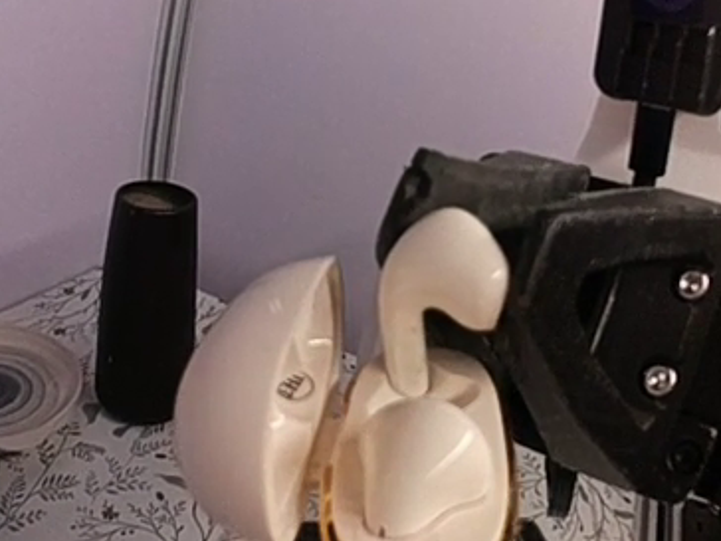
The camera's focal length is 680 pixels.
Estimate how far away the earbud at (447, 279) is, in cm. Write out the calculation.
True span ≈ 2.0 cm
Edges: (383, 343), (492, 237)
Apparent span = √((492 - 383)² + (343 - 237)²) = 152 px
Distance = focal length × true span / apparent span = 680 × 2.0 / 152 = 8.9 cm
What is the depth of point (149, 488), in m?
0.498
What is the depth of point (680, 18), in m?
0.158
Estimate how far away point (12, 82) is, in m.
0.600
